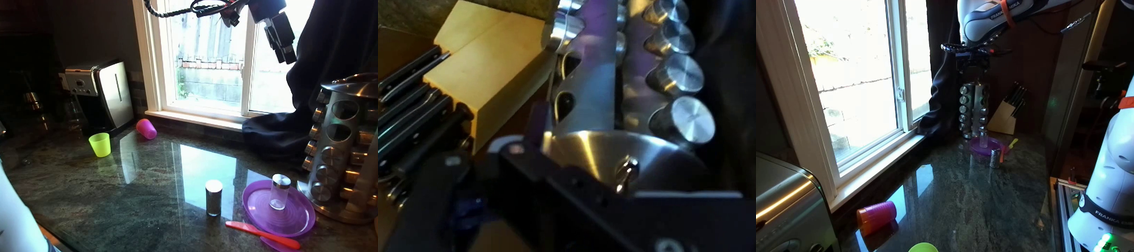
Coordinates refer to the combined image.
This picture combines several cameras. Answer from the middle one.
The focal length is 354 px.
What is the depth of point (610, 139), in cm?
26.5
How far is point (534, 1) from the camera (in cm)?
60.7
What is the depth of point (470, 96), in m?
0.457
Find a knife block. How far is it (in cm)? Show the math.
Location: (489, 54)
Endpoints: (443, 25), (524, 102)
Apparent size = √((524 − 443)² + (102 − 25)²) = 112 px
Real size ≈ 17.6 cm
Depth = focal length × real size ÷ apparent size = 354 × 17.6 ÷ 112 = 55.6 cm
